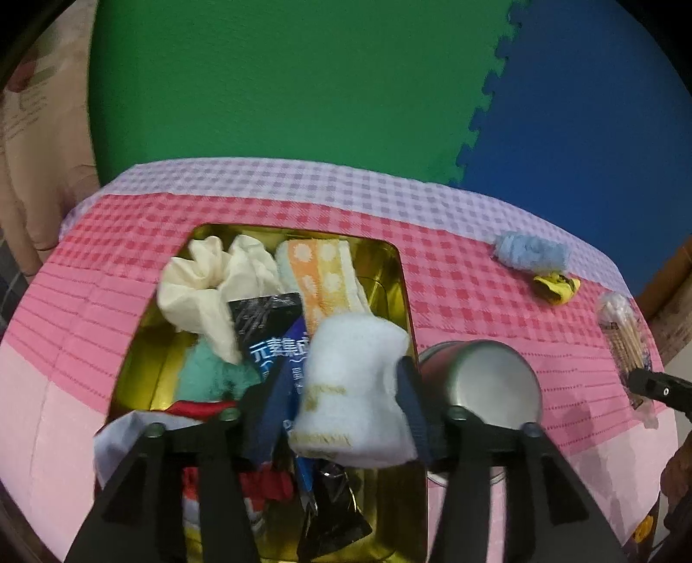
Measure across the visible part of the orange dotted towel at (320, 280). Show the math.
True size: about 4.6 cm
Opposite edges: (294, 289), (354, 269)
Size in pixels = sqrt((354 - 294)^2 + (289 - 269)^2) = 63 px
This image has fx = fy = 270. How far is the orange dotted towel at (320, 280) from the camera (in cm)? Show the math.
Depth = focal length * true size / size in pixels = 270 * 4.6 / 63 = 19.7 cm
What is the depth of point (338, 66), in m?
0.288
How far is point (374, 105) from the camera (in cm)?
33.5
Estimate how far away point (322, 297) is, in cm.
18.1
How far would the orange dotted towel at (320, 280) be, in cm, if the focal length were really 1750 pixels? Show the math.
Depth = focal length * true size / size in pixels = 1750 * 4.6 / 63 = 127.8 cm
